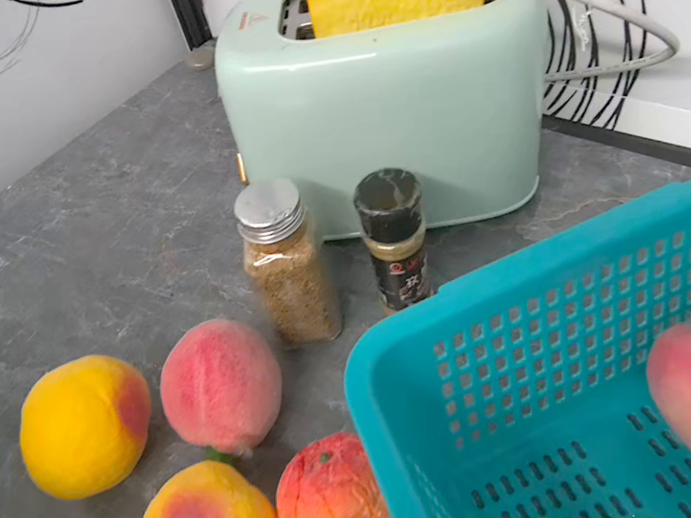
After mirroring the image horizontally, which of the two has the larger x coordinate, the jar at (282, 249) or the toaster at (422, 94)? Answer: the jar
Does nudging the toaster at (422, 94) toward the right edge of the picture mean closing in on the jar at (282, 249) sideways? Answer: no
